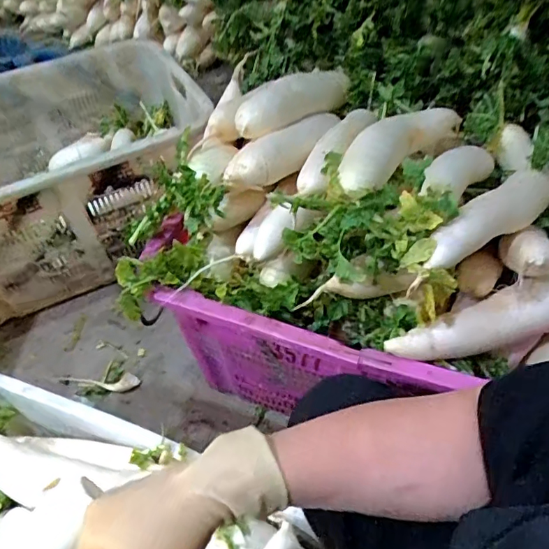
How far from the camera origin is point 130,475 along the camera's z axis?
0.581m

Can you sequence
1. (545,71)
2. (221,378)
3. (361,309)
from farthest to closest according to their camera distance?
1. (545,71)
2. (221,378)
3. (361,309)

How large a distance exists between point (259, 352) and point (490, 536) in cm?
45.9

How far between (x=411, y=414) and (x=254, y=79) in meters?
1.035

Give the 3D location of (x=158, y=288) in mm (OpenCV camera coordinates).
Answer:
(-161, 19, 678)

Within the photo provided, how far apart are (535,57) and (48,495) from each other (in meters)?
1.135

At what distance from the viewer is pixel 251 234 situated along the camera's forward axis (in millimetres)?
682

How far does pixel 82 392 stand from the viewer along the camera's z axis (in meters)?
0.953

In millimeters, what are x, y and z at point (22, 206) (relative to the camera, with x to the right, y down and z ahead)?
(-456, -123, 884)

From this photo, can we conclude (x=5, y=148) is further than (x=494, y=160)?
Yes

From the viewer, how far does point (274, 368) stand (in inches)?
29.00

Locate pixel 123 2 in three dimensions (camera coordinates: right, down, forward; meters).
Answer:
(-0.427, -0.768, 1.377)

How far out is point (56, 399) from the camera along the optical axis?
64.0 cm

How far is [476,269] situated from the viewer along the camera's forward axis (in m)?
0.611

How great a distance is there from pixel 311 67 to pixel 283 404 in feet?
2.610

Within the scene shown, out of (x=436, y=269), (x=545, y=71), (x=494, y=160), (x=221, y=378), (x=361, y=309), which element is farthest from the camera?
(x=545, y=71)

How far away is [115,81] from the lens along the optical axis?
114.1 centimetres

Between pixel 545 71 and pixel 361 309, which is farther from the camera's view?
pixel 545 71

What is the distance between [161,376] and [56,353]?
0.228 metres

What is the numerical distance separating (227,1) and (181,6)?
0.583 feet

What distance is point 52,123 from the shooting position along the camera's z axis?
1182mm

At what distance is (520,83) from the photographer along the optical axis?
1007 mm

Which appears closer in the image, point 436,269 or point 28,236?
point 436,269
